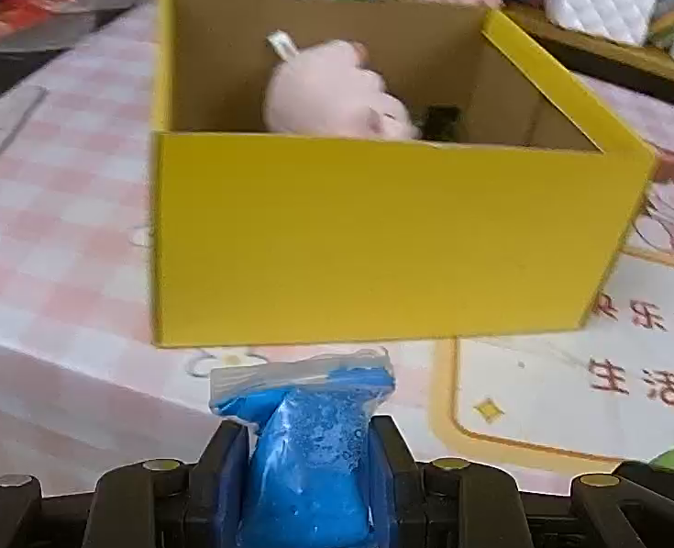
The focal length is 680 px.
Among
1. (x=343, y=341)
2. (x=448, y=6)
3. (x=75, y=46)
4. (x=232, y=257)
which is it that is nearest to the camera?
(x=232, y=257)

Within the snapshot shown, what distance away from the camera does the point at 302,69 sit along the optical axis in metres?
0.442

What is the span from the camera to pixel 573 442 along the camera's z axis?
32.9 centimetres

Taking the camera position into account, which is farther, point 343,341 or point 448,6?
point 448,6

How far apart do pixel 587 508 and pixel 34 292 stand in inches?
12.93

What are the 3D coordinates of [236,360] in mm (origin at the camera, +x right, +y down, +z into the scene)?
(-50, 43, 336)

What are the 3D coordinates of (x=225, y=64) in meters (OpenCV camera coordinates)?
(-0.079, -0.148, 0.466)

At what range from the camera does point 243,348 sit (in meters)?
0.343

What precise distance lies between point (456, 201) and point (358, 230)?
4.7 cm

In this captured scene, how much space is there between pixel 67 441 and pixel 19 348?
60mm

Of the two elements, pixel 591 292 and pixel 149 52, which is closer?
pixel 591 292

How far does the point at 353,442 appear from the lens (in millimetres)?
136

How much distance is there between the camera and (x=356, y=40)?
0.475 meters

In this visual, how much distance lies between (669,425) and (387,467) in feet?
0.994

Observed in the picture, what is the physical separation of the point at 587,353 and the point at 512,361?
0.053 meters

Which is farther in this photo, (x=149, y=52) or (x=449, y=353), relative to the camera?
(x=149, y=52)

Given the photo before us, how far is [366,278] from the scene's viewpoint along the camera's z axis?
0.331 metres

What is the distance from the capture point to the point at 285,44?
46.0 cm

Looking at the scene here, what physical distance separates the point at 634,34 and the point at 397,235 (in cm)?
62.5

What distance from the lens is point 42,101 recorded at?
512mm

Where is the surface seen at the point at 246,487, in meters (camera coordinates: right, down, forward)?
(-0.017, 0.040, 0.124)

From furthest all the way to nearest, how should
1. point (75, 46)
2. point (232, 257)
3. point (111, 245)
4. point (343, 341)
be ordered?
point (75, 46) > point (111, 245) > point (343, 341) > point (232, 257)

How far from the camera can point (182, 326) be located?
32.6 cm
